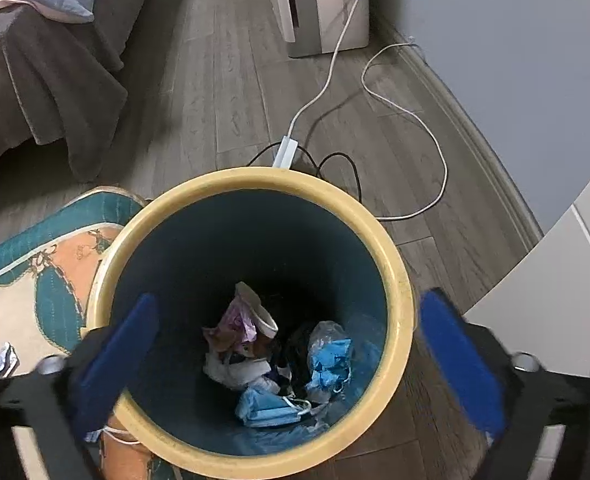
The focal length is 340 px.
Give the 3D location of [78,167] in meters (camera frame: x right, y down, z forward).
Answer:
(-0.522, -0.160, 0.679)

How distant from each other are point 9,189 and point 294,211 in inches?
37.91

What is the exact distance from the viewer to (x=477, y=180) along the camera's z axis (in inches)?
22.13

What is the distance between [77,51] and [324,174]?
0.62 meters

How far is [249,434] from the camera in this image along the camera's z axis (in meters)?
0.32

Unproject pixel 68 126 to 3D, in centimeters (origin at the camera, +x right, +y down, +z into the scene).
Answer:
(-50.1, -23.6, 59.4)

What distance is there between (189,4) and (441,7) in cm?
118.8

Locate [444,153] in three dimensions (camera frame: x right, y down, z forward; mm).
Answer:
(298, -164, 607)

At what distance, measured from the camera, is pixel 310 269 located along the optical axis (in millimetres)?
391

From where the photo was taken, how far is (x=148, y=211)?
0.940 ft

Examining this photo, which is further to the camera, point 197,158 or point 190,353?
point 197,158

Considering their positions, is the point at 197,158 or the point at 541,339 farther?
the point at 197,158

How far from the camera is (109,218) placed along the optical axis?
0.34 m

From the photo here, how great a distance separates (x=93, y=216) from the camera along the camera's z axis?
1.104 ft

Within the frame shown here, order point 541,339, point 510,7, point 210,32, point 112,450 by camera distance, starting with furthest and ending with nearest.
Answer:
point 210,32 → point 510,7 → point 541,339 → point 112,450

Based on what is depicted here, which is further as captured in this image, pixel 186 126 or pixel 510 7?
pixel 186 126

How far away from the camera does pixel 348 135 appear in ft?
2.19

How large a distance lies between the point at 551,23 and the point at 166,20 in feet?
4.51

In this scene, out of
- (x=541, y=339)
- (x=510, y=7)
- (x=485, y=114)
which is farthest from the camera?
(x=485, y=114)

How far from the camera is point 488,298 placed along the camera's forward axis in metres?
0.34

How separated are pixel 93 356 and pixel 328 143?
25.29 inches

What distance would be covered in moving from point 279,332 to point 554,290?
311mm

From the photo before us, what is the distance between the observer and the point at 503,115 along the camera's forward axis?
17.70 inches
